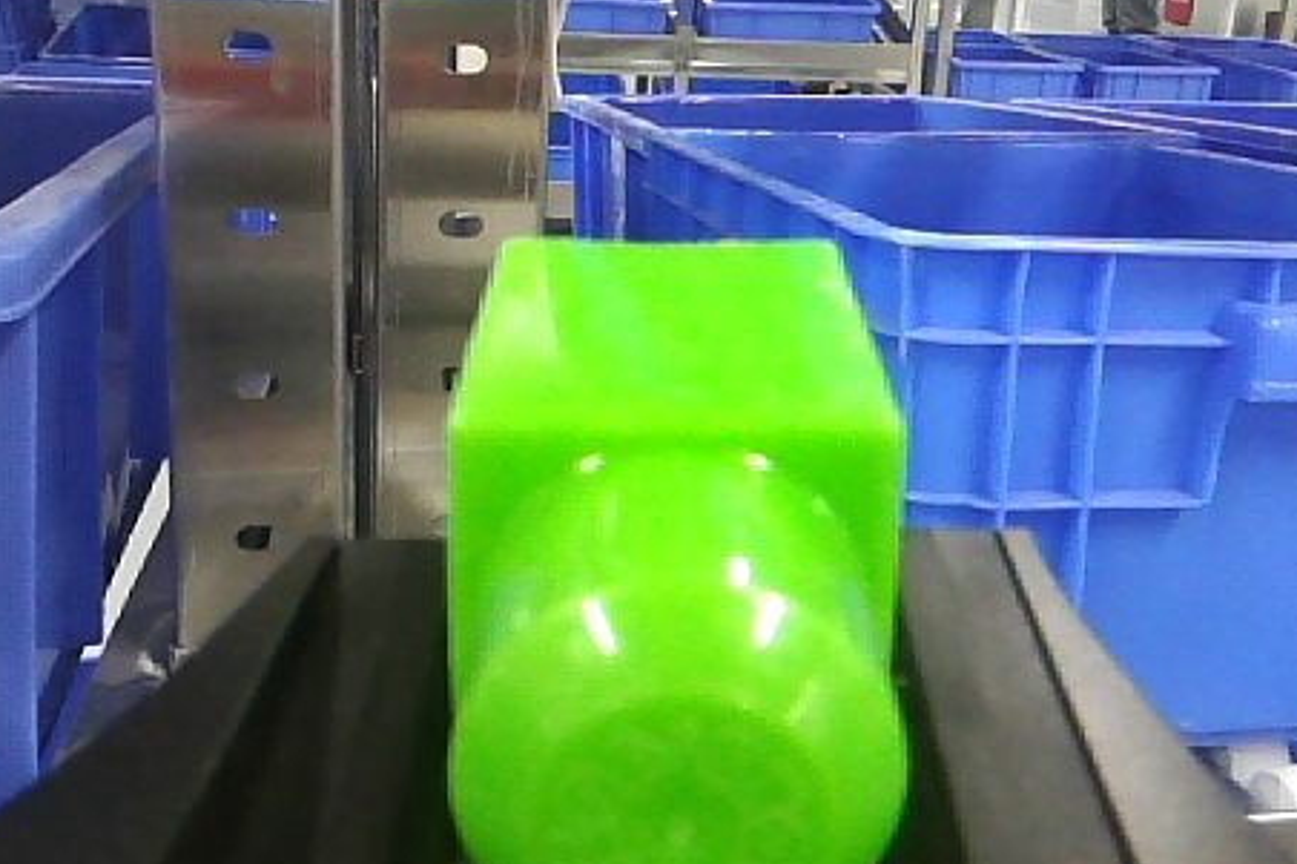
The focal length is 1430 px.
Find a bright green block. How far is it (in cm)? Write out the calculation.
Location: (678, 432)
Edges: (451, 608), (893, 608)
Size in pixels = 893 - 451 = 442 px
Physical size ≈ 2.8 cm
Distance = focal length × physical size / size in pixels = 1430 × 2.8 / 442 = 9.1 cm
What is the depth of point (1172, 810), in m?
0.081
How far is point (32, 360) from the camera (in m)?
0.333
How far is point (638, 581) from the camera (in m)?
0.081
